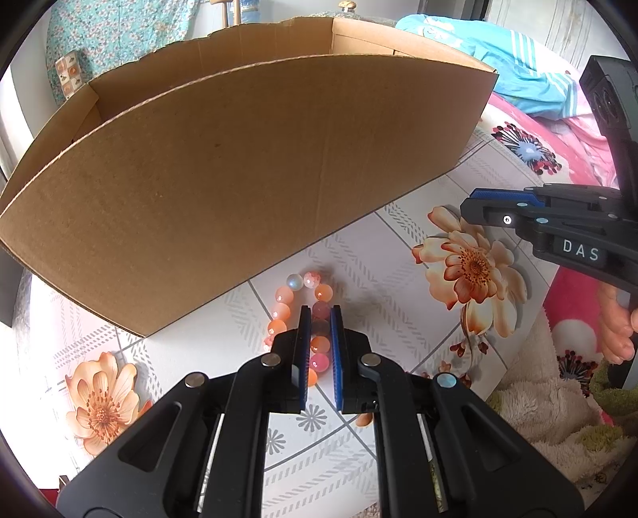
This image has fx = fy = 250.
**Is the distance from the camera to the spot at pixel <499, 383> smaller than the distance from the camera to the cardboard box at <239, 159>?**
No.

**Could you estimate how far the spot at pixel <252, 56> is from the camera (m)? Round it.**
Estimated at 0.20 m.

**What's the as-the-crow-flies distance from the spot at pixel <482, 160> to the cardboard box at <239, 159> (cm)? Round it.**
Looks like 26 cm.

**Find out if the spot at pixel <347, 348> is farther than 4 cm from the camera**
Yes.

